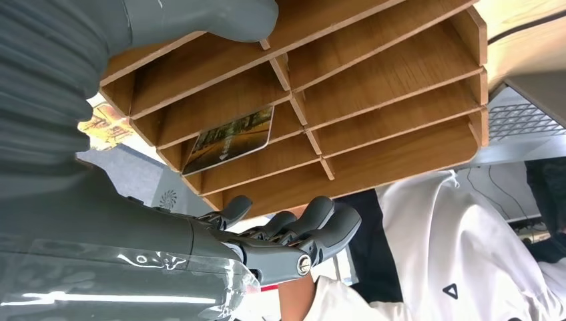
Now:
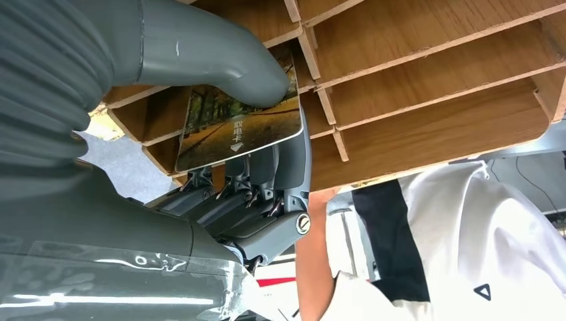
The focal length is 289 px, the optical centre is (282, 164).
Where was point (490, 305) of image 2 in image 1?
[457, 303]
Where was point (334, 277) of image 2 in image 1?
[315, 282]
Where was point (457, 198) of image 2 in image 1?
[428, 205]
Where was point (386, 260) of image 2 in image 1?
[362, 263]
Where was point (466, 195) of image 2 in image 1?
[436, 202]
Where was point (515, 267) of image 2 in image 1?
[479, 268]
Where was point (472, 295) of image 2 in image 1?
[441, 294]
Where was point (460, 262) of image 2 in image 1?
[430, 264]
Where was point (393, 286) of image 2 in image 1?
[369, 289]
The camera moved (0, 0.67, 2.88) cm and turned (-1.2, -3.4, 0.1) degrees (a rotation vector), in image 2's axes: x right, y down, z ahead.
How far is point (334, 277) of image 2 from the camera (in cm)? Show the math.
Match in image 1: (315, 282)
Lens distortion: small
Without the rotation = (315, 282) rotated by (1.2, 3.4, -0.1) degrees = (332, 276)
Disparity in x = 332 - 334 = -2 px, too small to triangulate
Estimated depth ≈ 55.1 cm
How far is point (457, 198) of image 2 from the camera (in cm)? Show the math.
Match in image 1: (428, 205)
Lens distortion: small
Without the rotation = (428, 205) rotated by (1.2, 3.4, -0.1) degrees = (450, 200)
Disparity in x = 450 - 457 = -7 px, too small to triangulate
Estimated depth ≈ 60.2 cm
